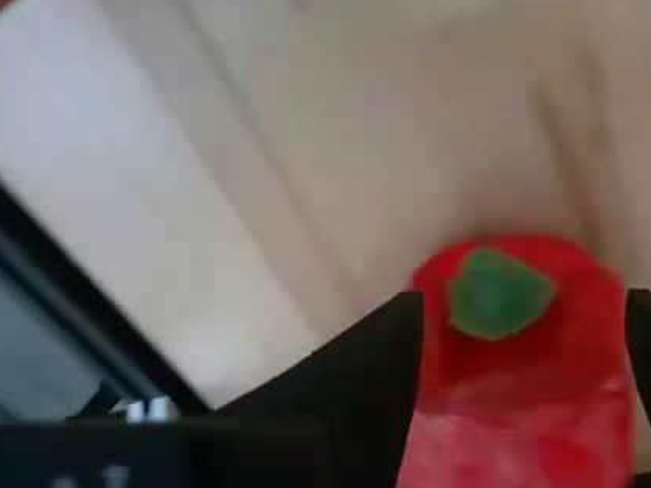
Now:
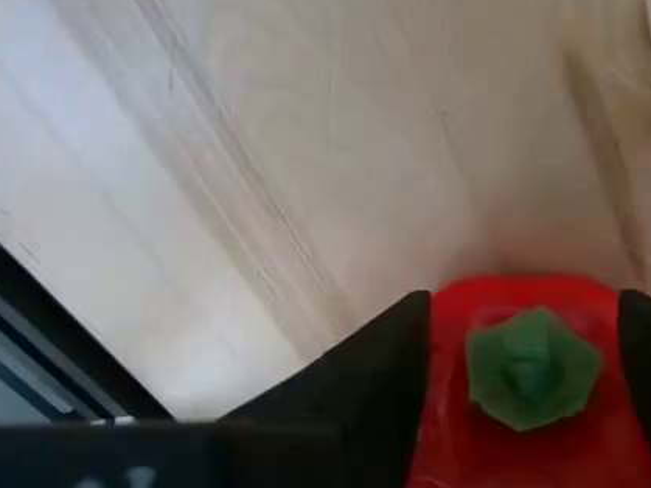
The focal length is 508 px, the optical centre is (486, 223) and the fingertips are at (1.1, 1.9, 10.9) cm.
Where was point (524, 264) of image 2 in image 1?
[499, 231]
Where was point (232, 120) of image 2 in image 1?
[264, 130]
